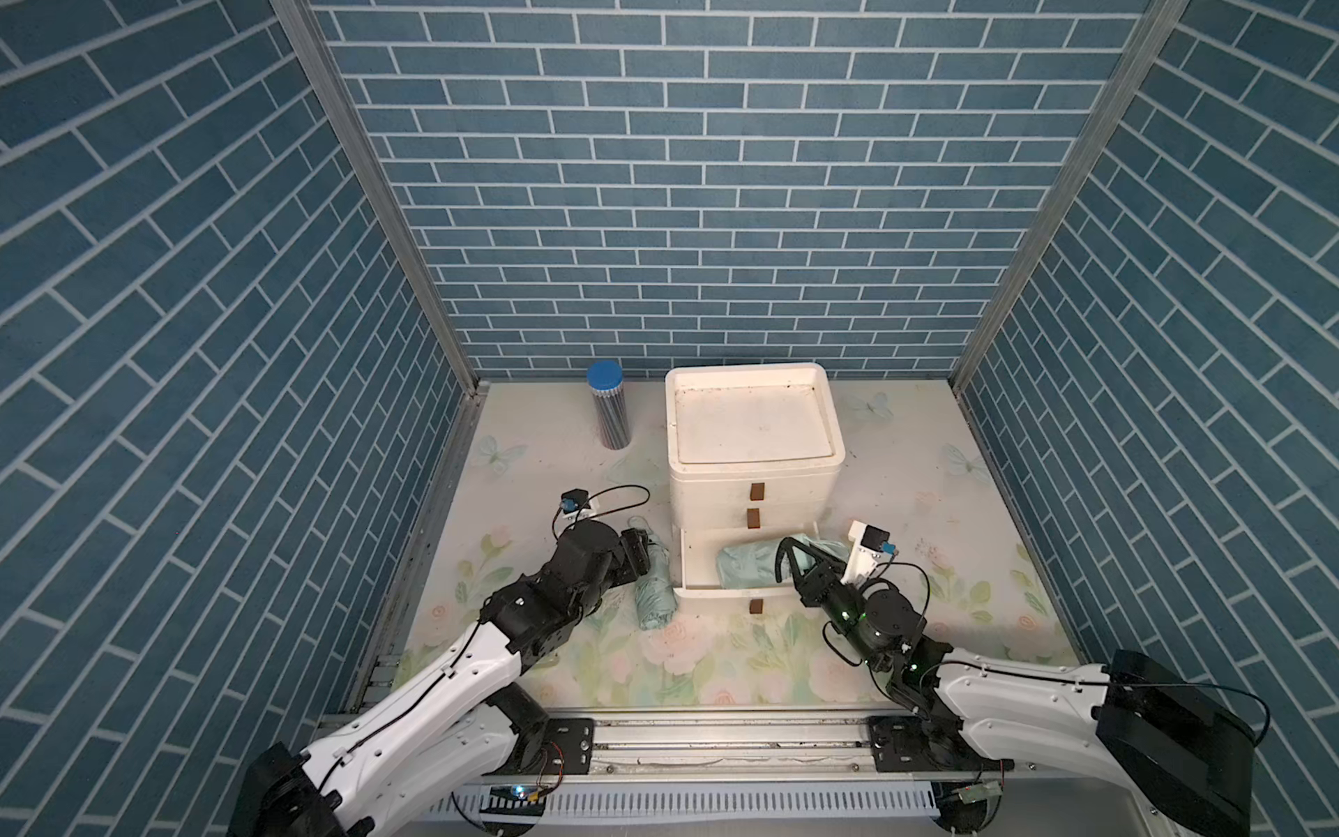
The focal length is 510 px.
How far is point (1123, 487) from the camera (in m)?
0.798
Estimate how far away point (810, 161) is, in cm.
87.7
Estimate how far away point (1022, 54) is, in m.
0.765
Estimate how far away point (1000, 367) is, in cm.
113.1
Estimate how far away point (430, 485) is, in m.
1.097
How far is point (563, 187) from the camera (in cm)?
91.5
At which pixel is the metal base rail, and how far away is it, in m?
(630, 748), 0.767 m
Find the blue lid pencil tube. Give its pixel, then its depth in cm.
(604, 378), 96.1 cm
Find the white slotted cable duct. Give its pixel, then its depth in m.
(860, 801), 0.716 m
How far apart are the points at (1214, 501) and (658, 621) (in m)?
0.779
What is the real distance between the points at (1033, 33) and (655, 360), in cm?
86.9
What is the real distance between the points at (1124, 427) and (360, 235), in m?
1.278
